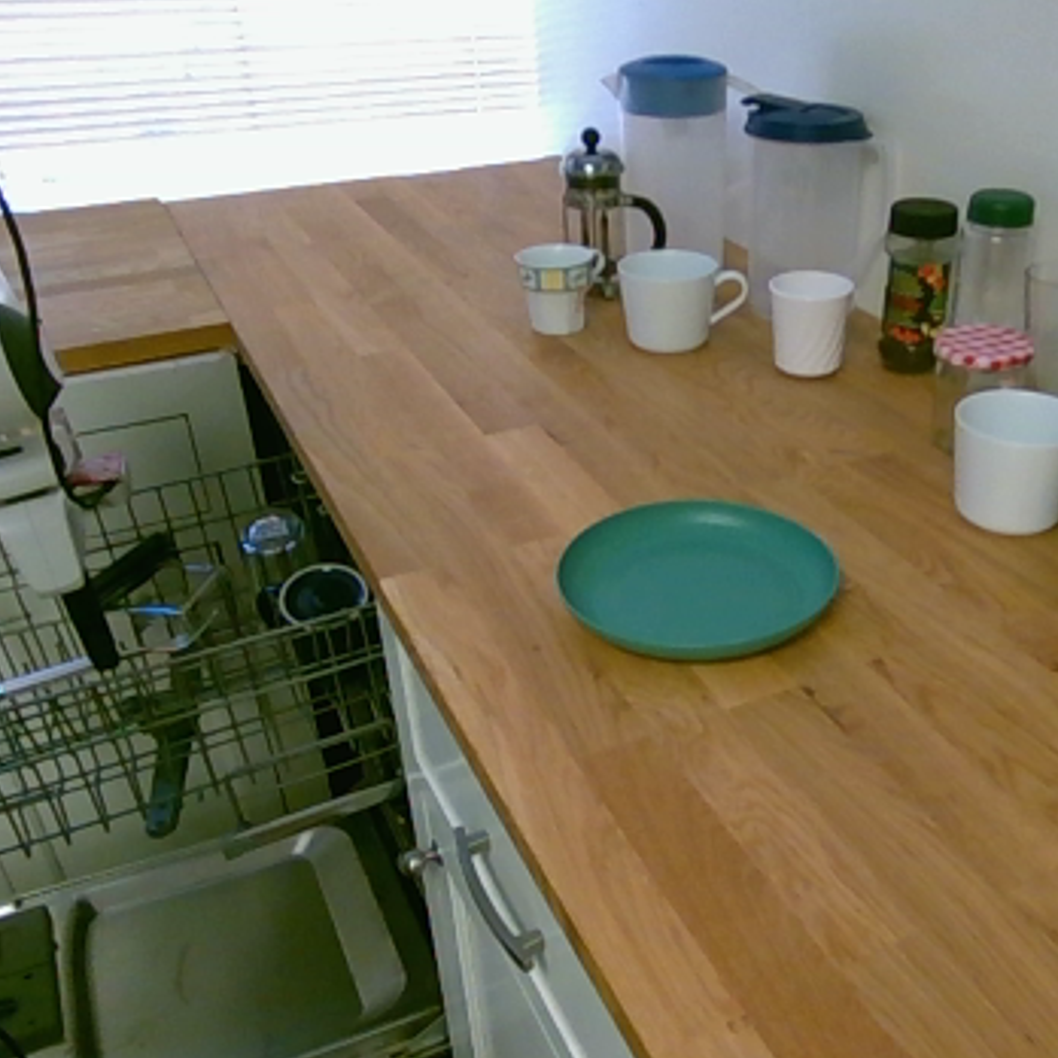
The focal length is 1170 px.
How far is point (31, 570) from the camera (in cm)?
89.8
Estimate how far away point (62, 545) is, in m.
0.90
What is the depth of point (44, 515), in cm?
89.4
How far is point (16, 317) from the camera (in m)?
0.83
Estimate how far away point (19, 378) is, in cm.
82.7
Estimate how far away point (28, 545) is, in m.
0.89
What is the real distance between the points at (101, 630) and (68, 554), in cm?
13.0
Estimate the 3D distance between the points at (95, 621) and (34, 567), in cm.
12.0
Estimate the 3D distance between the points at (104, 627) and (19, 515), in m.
0.15
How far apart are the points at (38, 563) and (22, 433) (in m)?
0.11
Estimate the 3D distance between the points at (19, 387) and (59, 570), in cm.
15.0
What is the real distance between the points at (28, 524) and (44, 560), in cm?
3.0
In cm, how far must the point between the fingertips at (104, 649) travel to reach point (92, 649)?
1.4
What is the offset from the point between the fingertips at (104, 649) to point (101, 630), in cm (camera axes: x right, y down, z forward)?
0.7, -1.7, -1.8
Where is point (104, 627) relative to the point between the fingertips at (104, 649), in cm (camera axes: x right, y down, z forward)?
0.9, -1.9, -1.8
